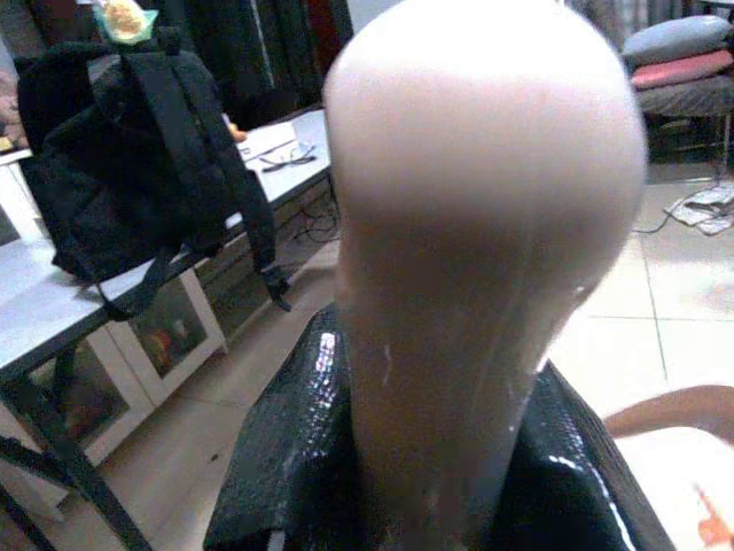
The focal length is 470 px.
Q: Nearer to camera: the spot at x=359, y=524, or the spot at x=153, y=31?
A: The spot at x=359, y=524
Q: What's the depth of the spot at x=120, y=131 in this frame?
A: 21.5 inches
Q: Need depth of the spot at x=60, y=184 from the camera.
A: 22.1 inches
Q: I'm wondering how far the spot at x=70, y=51 is from the spot at x=302, y=381.
A: 24.7 inches
Q: Estimate the distance that separates the spot at x=60, y=184 and the spot at x=153, y=31.
A: 8.5 inches
Q: Depth ordering question: the spot at x=104, y=290 in front of the spot at x=302, y=381 relative to the camera?
A: No
